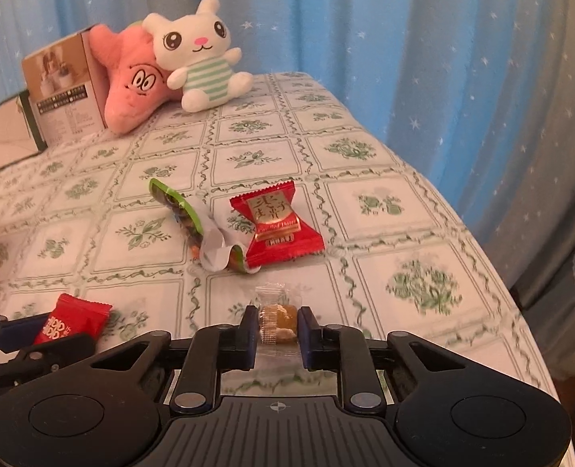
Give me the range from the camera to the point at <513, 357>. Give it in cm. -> 14.0 cm
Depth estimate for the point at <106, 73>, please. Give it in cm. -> 38.8 cm
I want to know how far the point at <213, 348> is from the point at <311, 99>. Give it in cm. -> 42.5 cm
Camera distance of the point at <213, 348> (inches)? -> 3.1 in
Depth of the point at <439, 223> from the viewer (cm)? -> 23.0 cm
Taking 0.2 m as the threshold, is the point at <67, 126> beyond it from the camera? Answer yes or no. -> Yes
